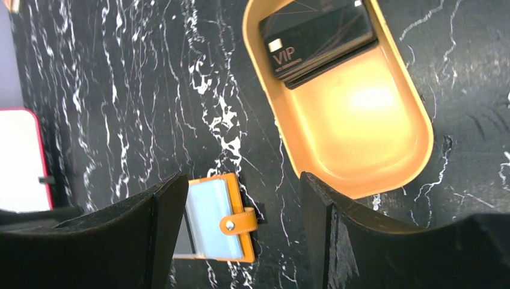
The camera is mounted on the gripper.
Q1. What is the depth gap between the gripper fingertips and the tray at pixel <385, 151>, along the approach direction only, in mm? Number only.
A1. 51

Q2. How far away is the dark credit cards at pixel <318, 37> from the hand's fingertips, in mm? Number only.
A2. 135

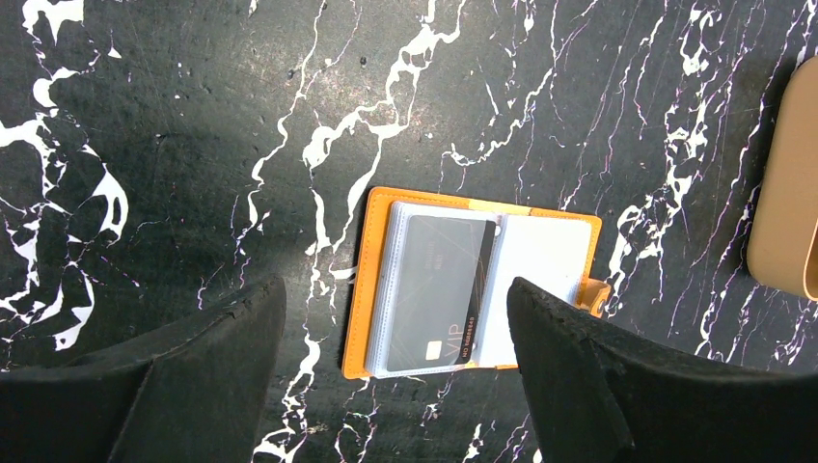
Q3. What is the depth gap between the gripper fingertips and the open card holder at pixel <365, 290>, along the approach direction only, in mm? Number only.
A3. 35

